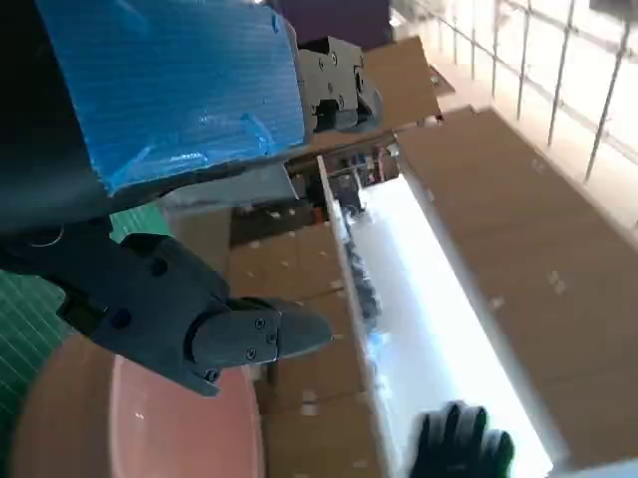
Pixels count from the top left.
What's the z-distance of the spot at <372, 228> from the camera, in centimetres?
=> approximately 306.4 centimetres
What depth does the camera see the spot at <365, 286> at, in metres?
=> approximately 2.628 metres
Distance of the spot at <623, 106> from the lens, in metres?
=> approximately 2.752 metres
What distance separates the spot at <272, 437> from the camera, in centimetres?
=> approximately 175.5 centimetres
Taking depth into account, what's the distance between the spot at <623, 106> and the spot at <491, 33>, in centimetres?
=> approximately 152.6 centimetres
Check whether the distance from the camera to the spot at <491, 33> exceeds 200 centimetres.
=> yes
